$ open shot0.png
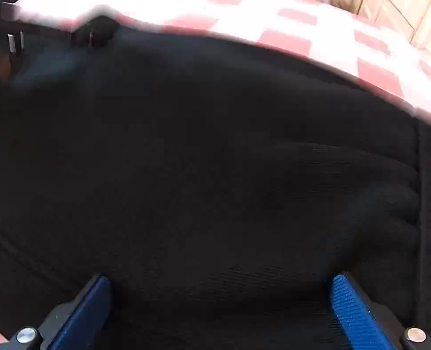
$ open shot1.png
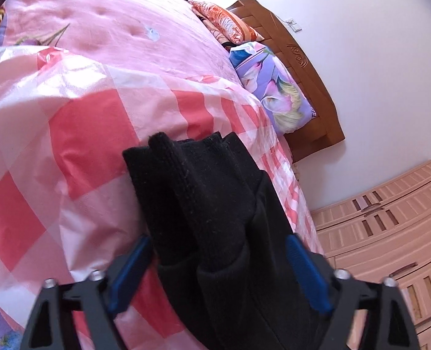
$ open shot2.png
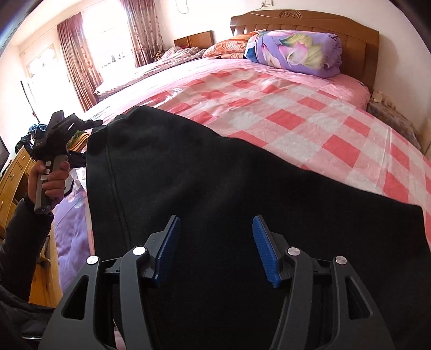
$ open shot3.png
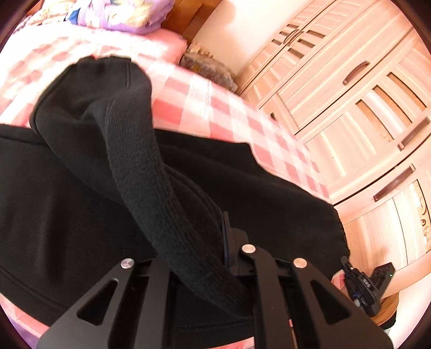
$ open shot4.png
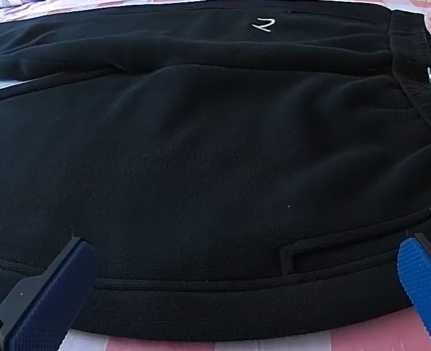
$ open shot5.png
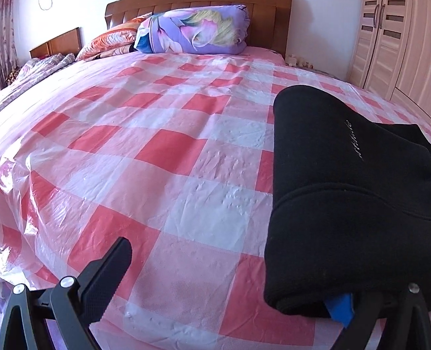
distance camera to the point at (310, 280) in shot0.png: 10.9 centimeters.
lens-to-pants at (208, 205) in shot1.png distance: 8.8 centimeters.
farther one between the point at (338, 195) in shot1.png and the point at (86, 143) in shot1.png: The point at (338, 195) in shot1.png.
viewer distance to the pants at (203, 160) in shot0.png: 14.7 centimeters.
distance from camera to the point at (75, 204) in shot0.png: 13.6 centimeters.
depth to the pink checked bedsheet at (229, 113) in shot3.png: 37.0 centimeters.
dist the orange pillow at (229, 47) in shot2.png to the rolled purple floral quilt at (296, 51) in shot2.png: 75.1 centimeters.
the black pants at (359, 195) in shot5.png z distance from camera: 8.4 centimeters.
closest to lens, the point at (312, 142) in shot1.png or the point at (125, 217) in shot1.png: The point at (125, 217) in shot1.png.
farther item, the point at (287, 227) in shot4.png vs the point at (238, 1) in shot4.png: The point at (238, 1) in shot4.png.
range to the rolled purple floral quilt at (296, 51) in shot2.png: 72.4 centimeters.
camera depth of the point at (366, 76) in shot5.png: 104.8 centimeters.
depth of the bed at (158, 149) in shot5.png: 19.8 centimeters.
